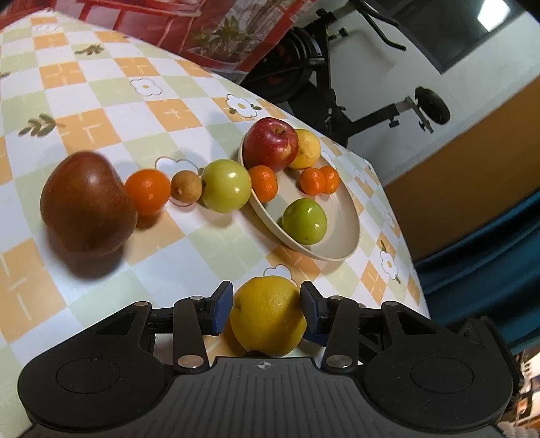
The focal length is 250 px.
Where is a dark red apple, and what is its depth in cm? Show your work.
Position in the image: (270, 142)
Opposite edges: (243, 141), (298, 147)
Apparent span = sqrt((298 - 243)^2 + (147 - 141)^2) = 55 px
True span: about 5.8 cm
Distance from the camera = focal length * true span / apparent span = 250 * 5.8 / 55 = 26.4 cm
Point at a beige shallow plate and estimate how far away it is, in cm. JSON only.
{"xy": [342, 238], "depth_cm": 32.2}
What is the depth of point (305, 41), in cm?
99.7
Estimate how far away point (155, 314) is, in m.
0.09
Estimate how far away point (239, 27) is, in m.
0.79
